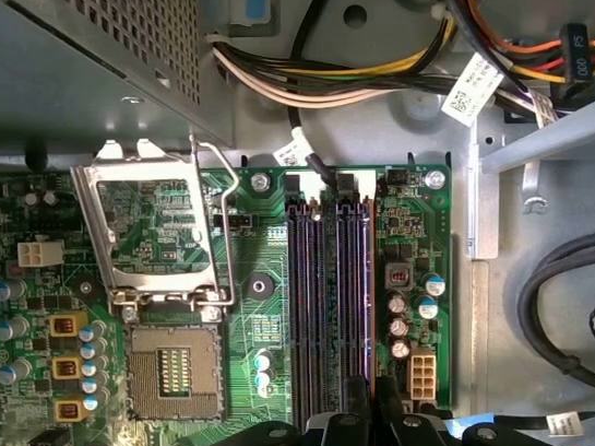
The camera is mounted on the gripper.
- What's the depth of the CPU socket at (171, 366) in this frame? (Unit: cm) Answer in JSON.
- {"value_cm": 18.5}
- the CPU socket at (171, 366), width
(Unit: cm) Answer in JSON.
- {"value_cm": 3.9}
